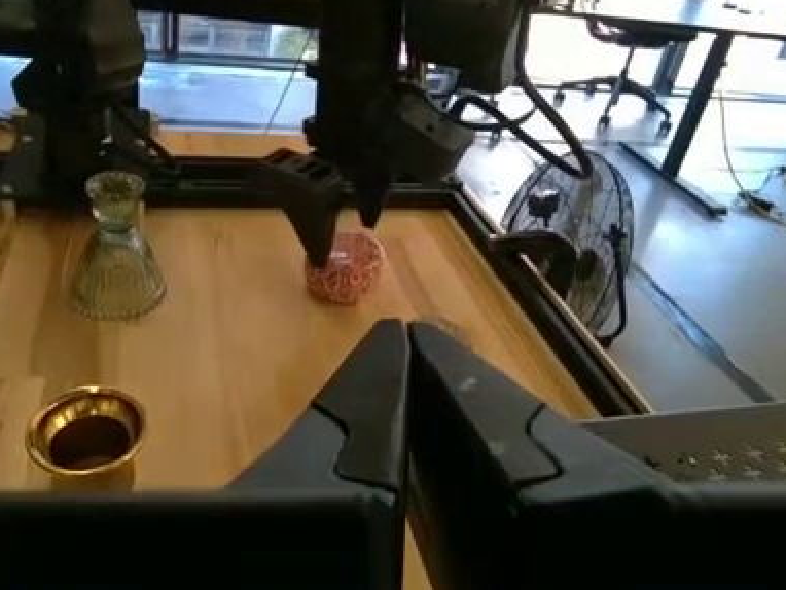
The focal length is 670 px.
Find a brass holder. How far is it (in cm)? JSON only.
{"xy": [85, 434], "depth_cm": 19.3}
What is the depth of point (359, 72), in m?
0.427
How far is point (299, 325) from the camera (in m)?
0.498
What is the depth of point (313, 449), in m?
0.064
